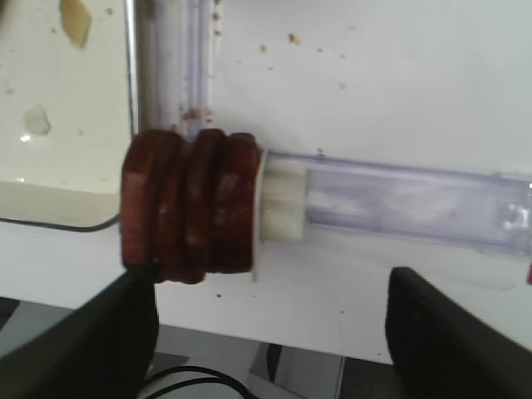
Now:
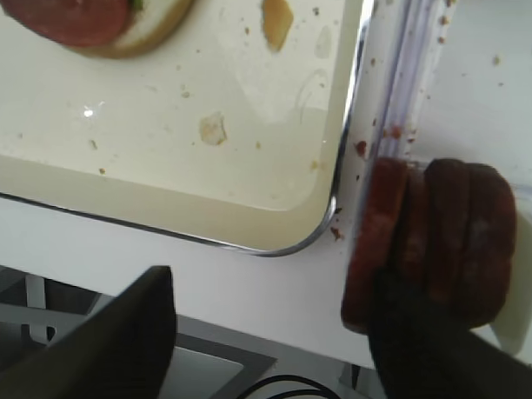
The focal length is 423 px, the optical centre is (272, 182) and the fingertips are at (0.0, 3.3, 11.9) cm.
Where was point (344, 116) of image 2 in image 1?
[131, 99]
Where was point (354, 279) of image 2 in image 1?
[123, 232]
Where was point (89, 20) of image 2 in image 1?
out of view
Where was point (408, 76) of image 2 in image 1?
[194, 65]
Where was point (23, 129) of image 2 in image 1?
out of view
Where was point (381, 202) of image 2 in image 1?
[134, 163]
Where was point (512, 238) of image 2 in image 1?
[252, 186]
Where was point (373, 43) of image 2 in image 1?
[164, 38]
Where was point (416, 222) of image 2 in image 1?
[168, 179]
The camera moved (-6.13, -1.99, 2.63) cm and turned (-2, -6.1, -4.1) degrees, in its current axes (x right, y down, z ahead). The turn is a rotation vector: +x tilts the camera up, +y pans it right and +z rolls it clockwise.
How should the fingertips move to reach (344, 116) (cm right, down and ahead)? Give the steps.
In image 1: (131, 99)
Lens distortion: small
With the camera's turn undone = (131, 99) rotated by (2, 6.1, 4.1) degrees = (185, 78)
Disparity in x = 185 - 344 = -159 px
Pixels from centre = 185 - 272 = -87 px
Depth = (focal length × move right - pixels from centre × move ahead) / disparity = (423 × (-6.13) - (-87) × 2.63) / (-159) = (-2592.99 - (-228.81)) / (-159) = -2364.18 / (-159) = 14.9 cm
Right of the camera = (x - centre x) × depth / focal length = (344 - 272) × 14.9 / 423 = 2.5 cm
Down from the camera = (y - centre y) × depth / focal length = (116 - 182) × 14.9 / 423 = -2.3 cm
From the fingertips = (right, down, depth) - fingertips = (2.5, -2.3, 14.9) - (0.0, 3.3, 11.9) = (2.5, -5.6, 3.0) cm
Would closing now pinch that exact spot? no
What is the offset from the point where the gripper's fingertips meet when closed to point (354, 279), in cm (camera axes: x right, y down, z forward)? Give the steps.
In image 1: (123, 232)
Lens distortion: small
With the camera's turn undone = (123, 232) rotated by (2, 6.1, 4.1) degrees = (170, 207)
Disparity in x = 170 - 354 = -184 px
Pixels from centre = 170 - 272 = -102 px
Depth = (focal length × move right - pixels from centre × move ahead) / disparity = (423 × (-6.13) - (-102) × 2.63) / (-184) = (-2592.99 - (-268.26)) / (-184) = -2324.73 / (-184) = 12.6 cm
Right of the camera = (x - centre x) × depth / focal length = (354 - 272) × 12.6 / 423 = 2.4 cm
Down from the camera = (y - centre y) × depth / focal length = (279 - 182) × 12.6 / 423 = 2.9 cm
From the fingertips = (right, down, depth) - fingertips = (2.4, 2.9, 12.6) - (0.0, 3.3, 11.9) = (2.4, -0.4, 0.7) cm
Would closing now pinch that exact spot? maybe
